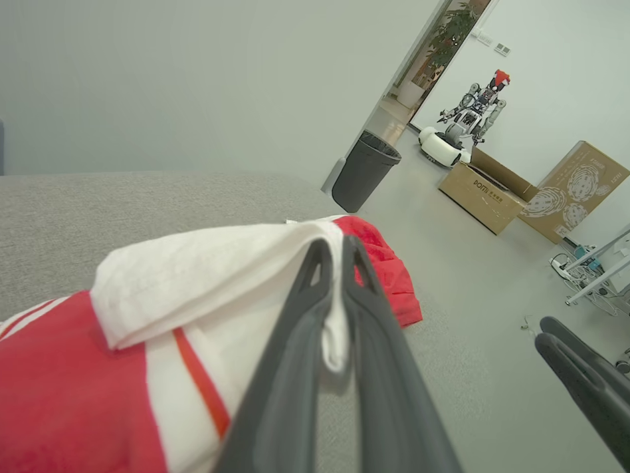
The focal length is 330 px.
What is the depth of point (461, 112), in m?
3.500
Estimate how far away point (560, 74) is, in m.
3.035
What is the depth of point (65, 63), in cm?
52.5
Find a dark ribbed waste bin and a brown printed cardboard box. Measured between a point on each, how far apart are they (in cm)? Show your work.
Dark ribbed waste bin: pixel (371, 158), depth ~ 127.2 cm
Brown printed cardboard box: pixel (587, 175), depth ~ 285.1 cm
Offset in the image plane ~ 219.6 cm
Depth offset = 285.1 - 127.2 = 157.9 cm
Total distance = sqrt(offset in the image plane**2 + depth offset**2) = sqrt(219.6**2 + 157.9**2) = 270.5 cm
